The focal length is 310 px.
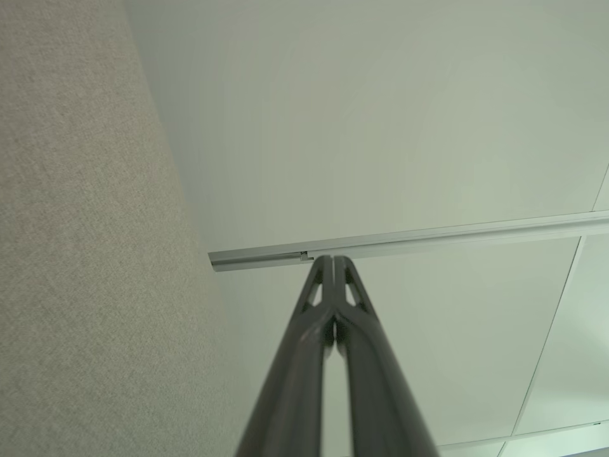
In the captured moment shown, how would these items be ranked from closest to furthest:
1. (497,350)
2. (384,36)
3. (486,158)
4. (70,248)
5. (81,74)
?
(70,248)
(81,74)
(384,36)
(486,158)
(497,350)

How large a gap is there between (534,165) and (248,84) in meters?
0.68

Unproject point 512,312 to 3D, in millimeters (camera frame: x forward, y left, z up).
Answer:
(918, -676, -273)

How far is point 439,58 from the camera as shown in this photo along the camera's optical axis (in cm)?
59.7

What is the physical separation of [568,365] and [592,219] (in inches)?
25.84

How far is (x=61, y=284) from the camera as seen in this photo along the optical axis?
199 millimetres

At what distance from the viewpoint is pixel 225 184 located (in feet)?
2.37

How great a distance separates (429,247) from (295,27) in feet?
1.95

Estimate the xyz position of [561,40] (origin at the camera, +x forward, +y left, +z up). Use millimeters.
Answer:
(570, -522, 386)

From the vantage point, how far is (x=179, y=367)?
0.32 m

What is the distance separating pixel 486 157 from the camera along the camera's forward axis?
68.5 centimetres

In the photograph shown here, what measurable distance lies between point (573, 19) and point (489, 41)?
179mm

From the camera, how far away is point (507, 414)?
115.7 centimetres

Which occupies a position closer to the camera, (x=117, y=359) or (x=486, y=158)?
(x=117, y=359)

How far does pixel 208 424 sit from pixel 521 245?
86.6 centimetres

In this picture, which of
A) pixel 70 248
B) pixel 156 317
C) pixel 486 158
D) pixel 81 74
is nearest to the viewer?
pixel 70 248

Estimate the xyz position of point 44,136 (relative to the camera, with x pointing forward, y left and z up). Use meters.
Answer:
(0.206, 0.159, 0.057)

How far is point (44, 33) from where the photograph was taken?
217mm

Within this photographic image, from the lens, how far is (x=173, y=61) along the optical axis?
61.2 centimetres

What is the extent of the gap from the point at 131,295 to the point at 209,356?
0.17 m

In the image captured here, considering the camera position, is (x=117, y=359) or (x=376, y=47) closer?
(x=117, y=359)

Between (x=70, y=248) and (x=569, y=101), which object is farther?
(x=569, y=101)

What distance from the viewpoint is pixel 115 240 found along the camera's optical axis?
256 mm
